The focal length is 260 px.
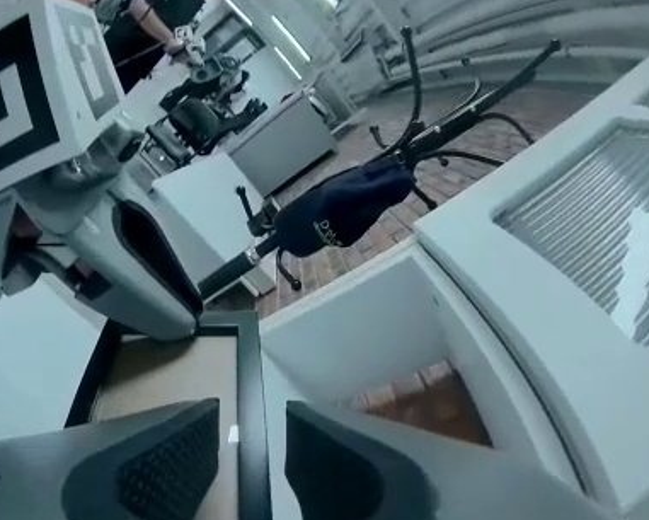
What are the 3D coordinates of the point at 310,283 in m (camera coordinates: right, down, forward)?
(-0.049, 0.087, 0.949)

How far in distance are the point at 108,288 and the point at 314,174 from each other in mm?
2092

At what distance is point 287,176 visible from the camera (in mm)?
2222

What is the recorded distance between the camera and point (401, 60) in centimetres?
220.0

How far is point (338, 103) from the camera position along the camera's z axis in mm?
2802

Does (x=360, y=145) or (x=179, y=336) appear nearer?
(x=179, y=336)

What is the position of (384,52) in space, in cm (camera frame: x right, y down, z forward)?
(71.9, -213.4, 236.8)

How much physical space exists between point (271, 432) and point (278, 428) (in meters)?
0.016

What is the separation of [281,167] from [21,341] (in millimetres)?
2188

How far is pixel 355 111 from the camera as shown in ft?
9.351

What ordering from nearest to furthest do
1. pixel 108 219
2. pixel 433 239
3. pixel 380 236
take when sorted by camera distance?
1. pixel 108 219
2. pixel 433 239
3. pixel 380 236

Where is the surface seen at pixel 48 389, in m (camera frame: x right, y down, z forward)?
(-0.385, 0.187, 0.206)

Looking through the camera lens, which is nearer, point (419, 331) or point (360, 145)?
point (419, 331)

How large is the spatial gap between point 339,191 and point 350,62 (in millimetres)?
3896

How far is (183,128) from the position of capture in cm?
214.8

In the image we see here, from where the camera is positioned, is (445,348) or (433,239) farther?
(445,348)

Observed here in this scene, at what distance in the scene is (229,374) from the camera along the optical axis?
5.19 inches

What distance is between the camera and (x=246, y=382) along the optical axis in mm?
127

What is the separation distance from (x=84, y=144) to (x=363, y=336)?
1.161 ft

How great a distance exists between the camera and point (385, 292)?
0.317m

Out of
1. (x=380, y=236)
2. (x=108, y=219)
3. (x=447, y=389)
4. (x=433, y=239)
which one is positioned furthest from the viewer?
(x=380, y=236)

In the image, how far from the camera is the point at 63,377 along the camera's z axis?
23.7 centimetres

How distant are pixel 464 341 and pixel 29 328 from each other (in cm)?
57.3
